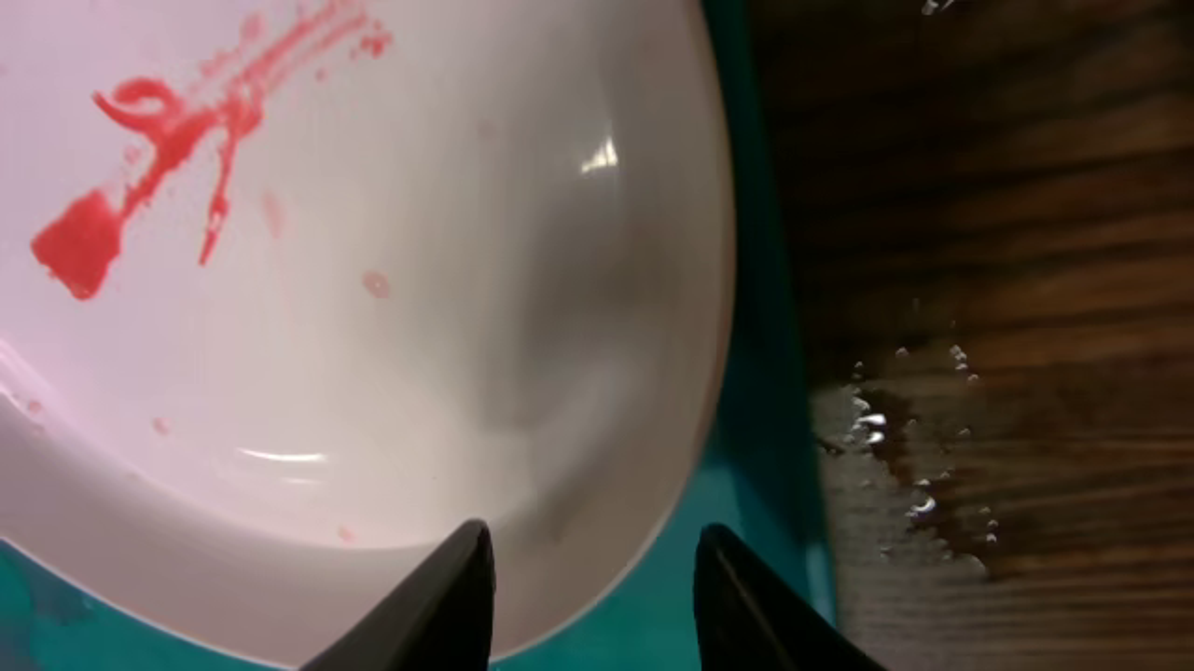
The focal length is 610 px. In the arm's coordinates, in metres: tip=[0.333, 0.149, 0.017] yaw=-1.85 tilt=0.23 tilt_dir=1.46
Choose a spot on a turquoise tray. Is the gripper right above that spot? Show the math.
Turquoise tray: at (752, 492)
Going straight down, the gripper lands at: (614, 476)
Gap right in the picture: about 0.025 m
Gap up in the picture: about -0.002 m
Picture right, in the arm's axes = (cos(yaw), sin(yaw)) = (cos(-1.85), sin(-1.85)) = (-0.276, -0.961)
Picture up, in the arm's axes = (-sin(yaw), cos(yaw)) = (0.961, -0.276)
Move = gap right * picture right + gap up * picture up = 0.025 * (-0.276, -0.961) + (-0.002) * (0.961, -0.276) = (-0.009, -0.023) m
Goal = tip + move = (0.333, 0.149) + (-0.009, -0.023) = (0.324, 0.126) m
Distance to move = sqrt((-0.009)^2 + (-0.023)^2) = 0.025 m
Lined up (within 0.02 m)? 0.025 >= 0.02, so no
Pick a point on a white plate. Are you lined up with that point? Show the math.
White plate: at (424, 360)
Going straight down, the gripper lands at: (614, 476)
Gap right in the picture: about -0.038 m
Gap up in the picture: about 0.017 m
Picture right, in the arm's axes = (cos(yaw), sin(yaw)) = (cos(-1.85), sin(-1.85)) = (-0.276, -0.961)
Picture up, in the arm's axes = (-sin(yaw), cos(yaw)) = (0.961, -0.276)
Move = gap right * picture right + gap up * picture up = -0.038 * (-0.276, -0.961) + 0.017 * (0.961, -0.276) = (0.027, 0.032) m
Goal = tip + move = (0.333, 0.149) + (0.027, 0.032) = (0.360, 0.181) m
Distance to move = sqrt(0.027^2 + 0.032^2) = 0.042 m
Lined up (within 0.02 m)? 0.042 >= 0.02, so no
